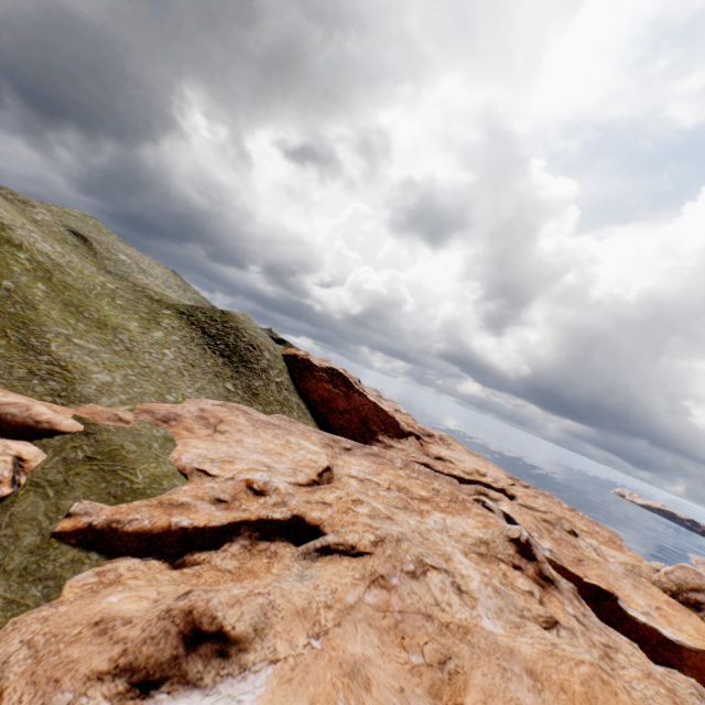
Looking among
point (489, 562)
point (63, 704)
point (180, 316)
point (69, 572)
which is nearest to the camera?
point (63, 704)

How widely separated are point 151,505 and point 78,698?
31.8 ft

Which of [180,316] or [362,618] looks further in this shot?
[180,316]

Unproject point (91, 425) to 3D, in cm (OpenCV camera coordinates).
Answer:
(-1640, 461, 2219)

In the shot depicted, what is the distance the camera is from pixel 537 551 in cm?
3089

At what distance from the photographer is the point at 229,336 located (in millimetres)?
49000

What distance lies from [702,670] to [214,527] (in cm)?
4527

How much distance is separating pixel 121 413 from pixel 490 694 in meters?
26.3

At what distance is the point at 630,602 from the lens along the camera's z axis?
36.4 m

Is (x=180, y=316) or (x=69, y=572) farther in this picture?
(x=180, y=316)

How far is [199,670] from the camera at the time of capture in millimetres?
11117

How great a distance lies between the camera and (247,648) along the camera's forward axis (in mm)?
11844

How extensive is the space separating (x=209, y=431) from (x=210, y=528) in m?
12.5

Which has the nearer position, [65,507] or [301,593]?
[301,593]

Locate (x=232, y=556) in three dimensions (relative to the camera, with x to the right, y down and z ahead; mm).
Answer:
(-6167, 10543, 18188)

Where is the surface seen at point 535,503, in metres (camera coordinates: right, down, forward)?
(26.52, 21.90, 50.97)

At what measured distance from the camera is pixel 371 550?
20109mm

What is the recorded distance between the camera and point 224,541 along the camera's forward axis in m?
18.7

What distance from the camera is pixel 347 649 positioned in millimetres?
13297

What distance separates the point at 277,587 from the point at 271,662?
2991 millimetres

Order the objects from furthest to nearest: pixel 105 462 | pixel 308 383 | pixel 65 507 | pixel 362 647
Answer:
pixel 308 383 > pixel 105 462 > pixel 65 507 > pixel 362 647

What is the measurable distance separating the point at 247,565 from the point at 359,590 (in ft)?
19.1
